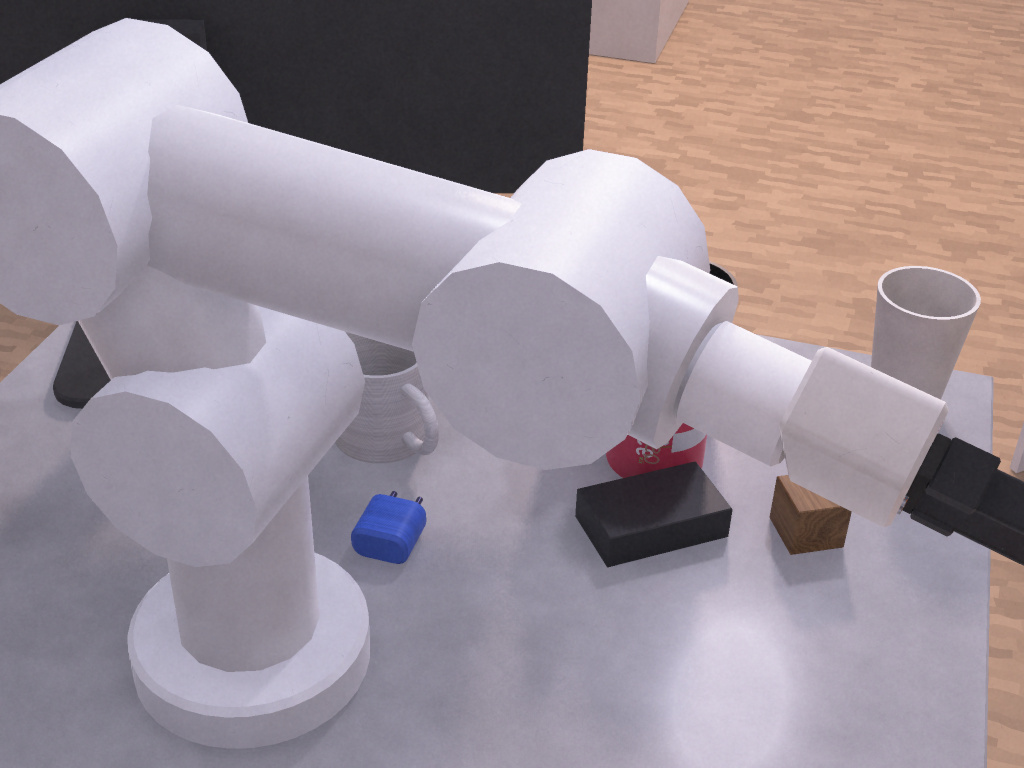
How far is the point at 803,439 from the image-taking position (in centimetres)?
54.3

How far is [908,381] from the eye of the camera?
1030 millimetres

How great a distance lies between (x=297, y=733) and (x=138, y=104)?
1.218ft

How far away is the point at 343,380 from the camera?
74.2 centimetres

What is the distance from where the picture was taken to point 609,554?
2.990 ft

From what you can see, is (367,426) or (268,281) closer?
(268,281)

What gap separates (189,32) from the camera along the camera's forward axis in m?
0.932

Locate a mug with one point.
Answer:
(389,407)

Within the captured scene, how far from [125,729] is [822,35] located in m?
2.950

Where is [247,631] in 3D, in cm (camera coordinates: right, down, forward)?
(-15.0, 14.0, 77.2)

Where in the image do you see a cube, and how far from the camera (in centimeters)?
[807, 518], 91.5 centimeters

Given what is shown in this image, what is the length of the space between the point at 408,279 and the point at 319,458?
6.27 inches

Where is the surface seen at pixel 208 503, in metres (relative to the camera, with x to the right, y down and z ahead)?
(-0.152, 0.060, 0.684)

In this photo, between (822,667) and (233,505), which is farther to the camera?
(822,667)

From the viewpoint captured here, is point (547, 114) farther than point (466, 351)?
Yes

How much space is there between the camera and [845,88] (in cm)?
310.8

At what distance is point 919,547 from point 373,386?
0.396 m

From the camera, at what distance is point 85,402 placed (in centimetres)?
104.1

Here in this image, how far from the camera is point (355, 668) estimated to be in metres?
0.809
